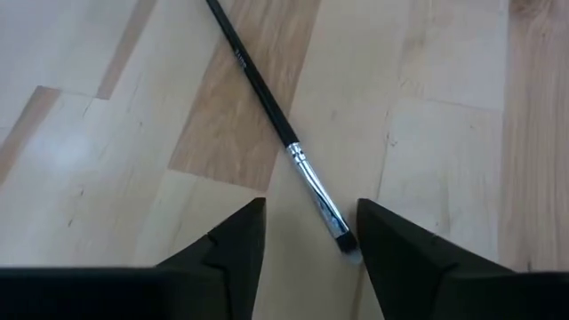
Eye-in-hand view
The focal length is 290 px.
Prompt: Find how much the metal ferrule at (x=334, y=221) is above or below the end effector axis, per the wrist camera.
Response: Down 0.5 centimetres

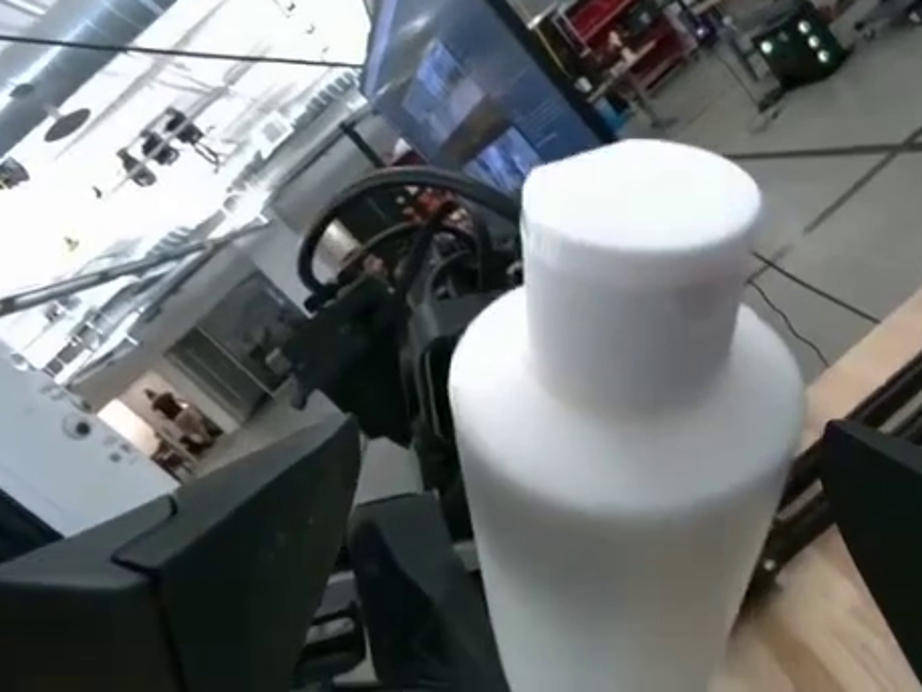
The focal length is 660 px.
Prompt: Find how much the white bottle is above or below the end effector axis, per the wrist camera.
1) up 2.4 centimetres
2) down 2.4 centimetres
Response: 1)

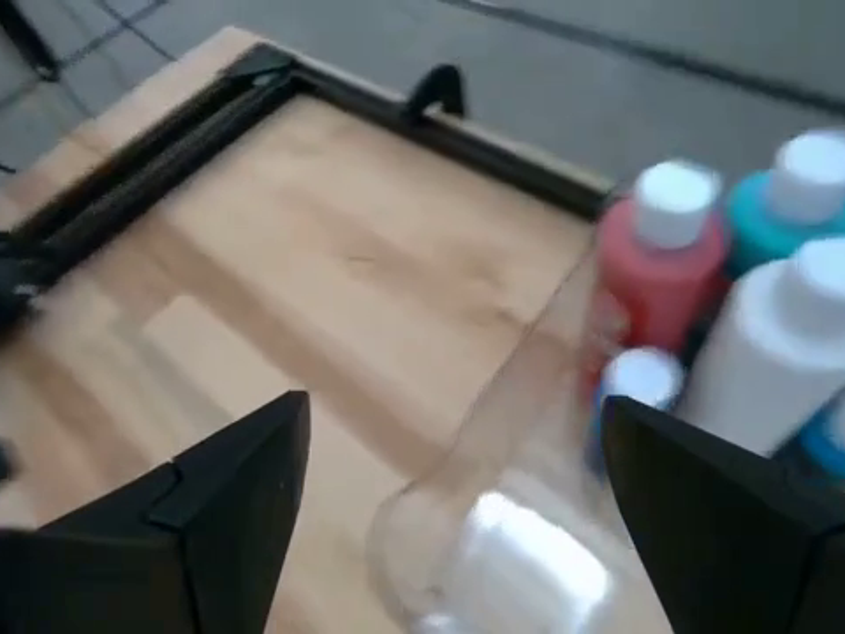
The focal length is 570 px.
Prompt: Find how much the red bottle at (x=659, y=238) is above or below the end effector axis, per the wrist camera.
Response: Up 0.7 centimetres

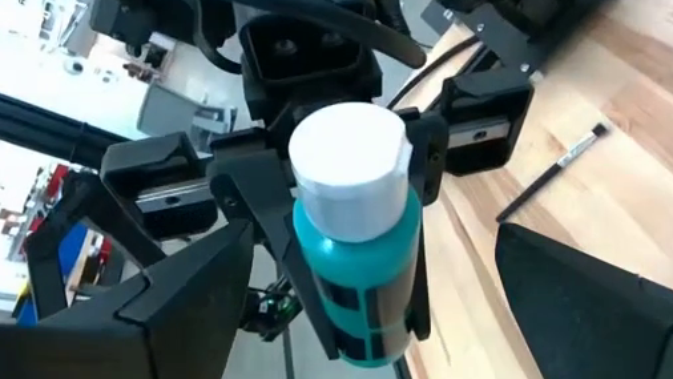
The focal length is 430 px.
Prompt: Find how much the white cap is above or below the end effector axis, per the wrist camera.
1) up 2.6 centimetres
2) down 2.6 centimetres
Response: 1)

